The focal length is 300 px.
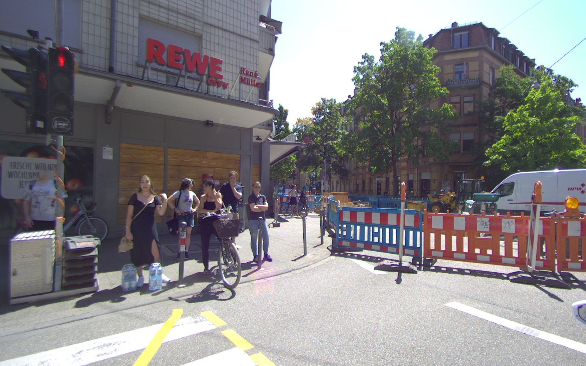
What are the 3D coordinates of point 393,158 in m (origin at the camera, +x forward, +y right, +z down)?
(33.73, 11.06, -2.90)

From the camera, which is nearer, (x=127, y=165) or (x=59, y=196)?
(x=59, y=196)

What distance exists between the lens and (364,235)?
9934 millimetres

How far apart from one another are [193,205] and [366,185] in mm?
46036

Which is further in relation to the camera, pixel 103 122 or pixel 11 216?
pixel 103 122

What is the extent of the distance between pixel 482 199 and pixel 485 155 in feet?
59.1

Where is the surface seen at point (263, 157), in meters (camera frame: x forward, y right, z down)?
(14.21, -1.51, -1.27)

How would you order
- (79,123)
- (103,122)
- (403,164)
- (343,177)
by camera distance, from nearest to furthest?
(79,123) → (103,122) → (403,164) → (343,177)

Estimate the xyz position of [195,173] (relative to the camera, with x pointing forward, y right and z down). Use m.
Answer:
(9.34, -3.11, -0.36)

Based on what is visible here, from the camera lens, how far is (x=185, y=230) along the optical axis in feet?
20.4

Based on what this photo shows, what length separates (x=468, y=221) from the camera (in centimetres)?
616

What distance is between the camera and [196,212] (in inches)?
249

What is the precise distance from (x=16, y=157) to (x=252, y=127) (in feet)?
20.3

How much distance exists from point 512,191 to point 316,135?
42719 millimetres

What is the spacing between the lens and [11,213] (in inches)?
269

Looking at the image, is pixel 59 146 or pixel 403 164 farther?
pixel 403 164

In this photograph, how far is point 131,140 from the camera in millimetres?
8213

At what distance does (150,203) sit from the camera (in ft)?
15.5

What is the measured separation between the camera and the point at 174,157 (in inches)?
352

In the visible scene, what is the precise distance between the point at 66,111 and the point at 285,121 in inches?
1471

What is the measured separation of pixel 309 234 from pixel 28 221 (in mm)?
7108

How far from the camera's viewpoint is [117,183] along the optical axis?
26.2 feet

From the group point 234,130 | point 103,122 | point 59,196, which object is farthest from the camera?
point 234,130
